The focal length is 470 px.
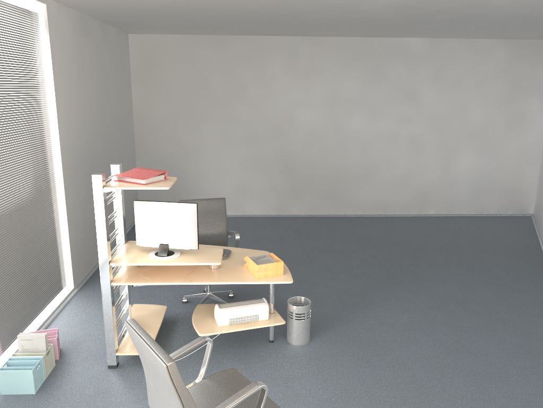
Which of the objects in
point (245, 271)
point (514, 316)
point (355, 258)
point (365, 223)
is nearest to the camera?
point (245, 271)

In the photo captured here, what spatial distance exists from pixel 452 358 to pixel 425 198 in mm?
4731

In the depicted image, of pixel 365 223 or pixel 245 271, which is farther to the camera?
pixel 365 223

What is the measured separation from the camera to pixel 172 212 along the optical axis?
365 cm

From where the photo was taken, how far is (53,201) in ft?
15.6

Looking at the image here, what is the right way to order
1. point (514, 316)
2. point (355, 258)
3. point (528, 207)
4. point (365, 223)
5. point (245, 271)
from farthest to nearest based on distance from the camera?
point (528, 207), point (365, 223), point (355, 258), point (514, 316), point (245, 271)

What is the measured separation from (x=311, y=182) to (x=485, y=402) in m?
5.15

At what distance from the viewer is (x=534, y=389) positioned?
354 centimetres

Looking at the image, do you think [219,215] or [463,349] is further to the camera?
[219,215]

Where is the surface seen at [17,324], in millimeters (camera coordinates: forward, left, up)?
(4028, 2173, -1029)

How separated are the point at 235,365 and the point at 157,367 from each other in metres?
1.79

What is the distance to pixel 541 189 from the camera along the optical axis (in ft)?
25.5

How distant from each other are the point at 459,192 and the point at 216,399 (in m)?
6.89

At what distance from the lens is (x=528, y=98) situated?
7952 mm

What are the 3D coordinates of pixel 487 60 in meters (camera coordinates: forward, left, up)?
(7.77, -3.57, 2.36)

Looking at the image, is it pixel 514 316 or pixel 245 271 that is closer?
pixel 245 271

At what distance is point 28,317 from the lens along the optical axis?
13.8ft

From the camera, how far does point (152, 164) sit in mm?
7942

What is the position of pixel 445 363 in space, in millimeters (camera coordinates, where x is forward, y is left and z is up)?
(3866, -1432, -1305)

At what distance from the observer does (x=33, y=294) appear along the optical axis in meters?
4.33

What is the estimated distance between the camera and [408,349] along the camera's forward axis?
13.3 ft

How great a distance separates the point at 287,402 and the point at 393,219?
208 inches

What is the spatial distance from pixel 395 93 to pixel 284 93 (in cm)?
185
